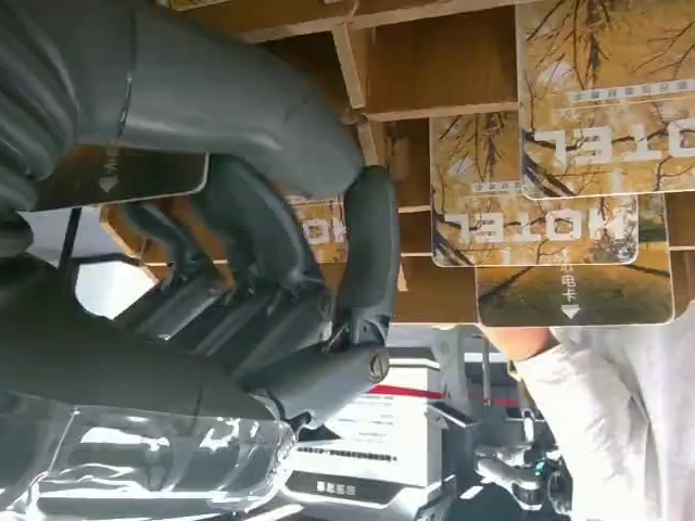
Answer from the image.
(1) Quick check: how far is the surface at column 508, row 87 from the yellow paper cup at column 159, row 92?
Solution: yellow paper cup not visible
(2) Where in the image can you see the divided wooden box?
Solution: column 436, row 76
